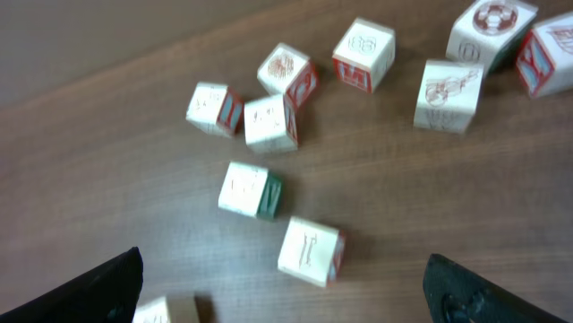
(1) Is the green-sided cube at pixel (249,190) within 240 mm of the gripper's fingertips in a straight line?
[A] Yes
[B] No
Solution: A
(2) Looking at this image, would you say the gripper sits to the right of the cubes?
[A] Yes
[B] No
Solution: B
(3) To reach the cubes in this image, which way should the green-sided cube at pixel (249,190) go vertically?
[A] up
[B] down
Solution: B
